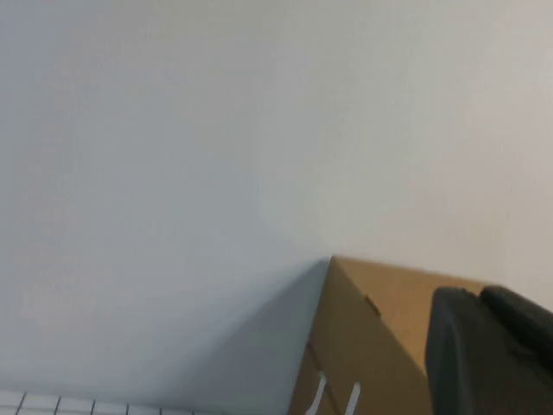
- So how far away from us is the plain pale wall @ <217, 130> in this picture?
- Approximately 22.5in.
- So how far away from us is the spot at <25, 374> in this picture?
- Approximately 25.7in.
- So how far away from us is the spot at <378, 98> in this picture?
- Approximately 23.0in.
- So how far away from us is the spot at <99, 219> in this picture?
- Approximately 23.2in.
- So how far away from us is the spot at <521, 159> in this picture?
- Approximately 25.0in.
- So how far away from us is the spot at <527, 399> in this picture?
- Approximately 2.9in.
